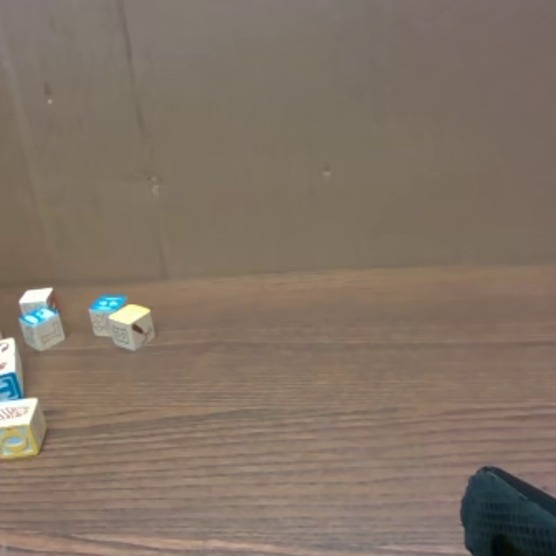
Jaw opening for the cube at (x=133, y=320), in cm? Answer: 3.8 centimetres
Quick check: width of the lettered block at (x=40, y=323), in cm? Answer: 3.8 centimetres
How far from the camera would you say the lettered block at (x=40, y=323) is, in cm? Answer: 52.3 centimetres
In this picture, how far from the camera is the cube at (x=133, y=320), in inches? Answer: 19.7 inches
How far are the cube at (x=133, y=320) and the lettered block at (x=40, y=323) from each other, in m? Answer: 0.096 metres
